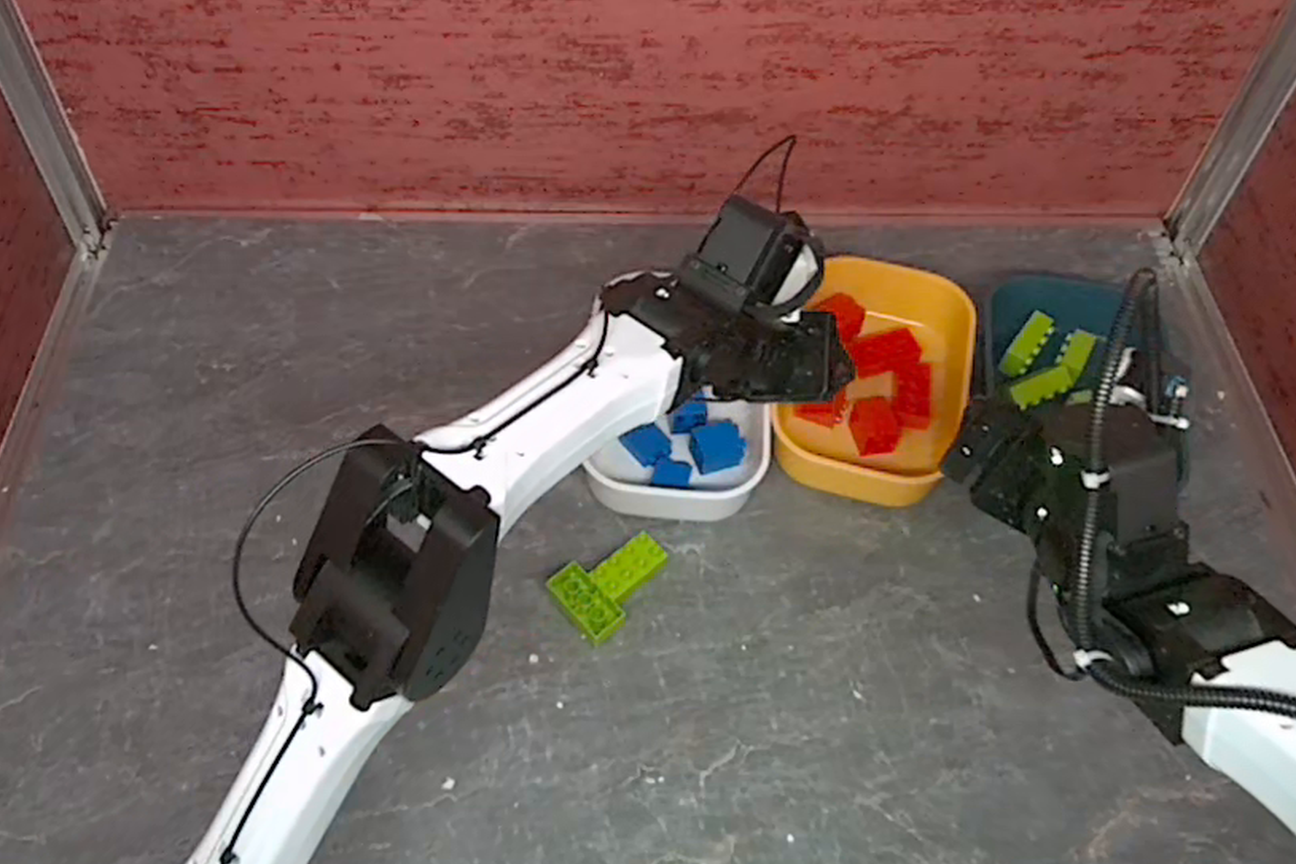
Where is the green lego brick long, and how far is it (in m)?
(629, 568), 0.963 m
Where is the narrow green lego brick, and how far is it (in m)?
(585, 600), 0.942 m
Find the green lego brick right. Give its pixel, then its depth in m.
(1075, 361), 1.088 m
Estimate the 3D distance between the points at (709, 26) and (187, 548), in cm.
66.2
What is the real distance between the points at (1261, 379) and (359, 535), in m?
0.973
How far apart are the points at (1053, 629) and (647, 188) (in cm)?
58.6
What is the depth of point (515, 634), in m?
0.943
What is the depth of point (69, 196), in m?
1.224
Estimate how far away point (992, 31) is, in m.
1.083
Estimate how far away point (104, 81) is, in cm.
114.1
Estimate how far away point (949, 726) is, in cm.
89.7
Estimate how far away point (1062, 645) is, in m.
0.938
